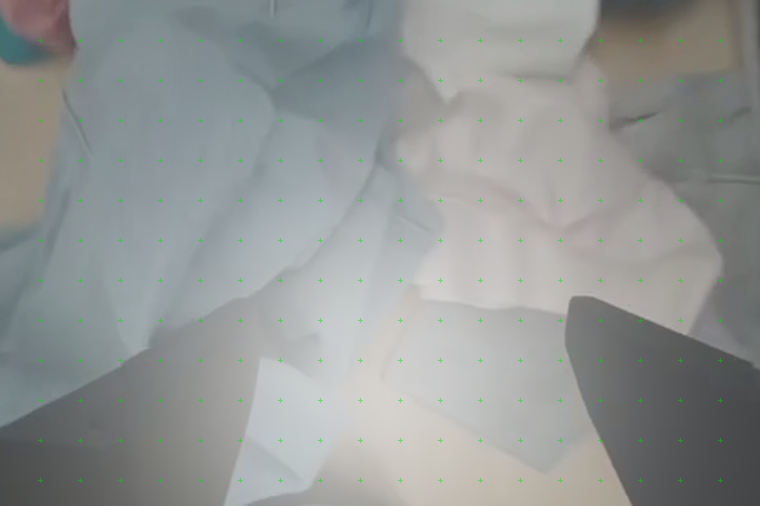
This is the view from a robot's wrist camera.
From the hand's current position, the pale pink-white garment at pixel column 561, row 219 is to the right.
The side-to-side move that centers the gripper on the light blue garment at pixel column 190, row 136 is 3.3 inches to the left.
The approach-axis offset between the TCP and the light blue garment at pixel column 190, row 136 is 5.4 inches.
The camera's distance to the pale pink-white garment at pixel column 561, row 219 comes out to 11.6 inches.
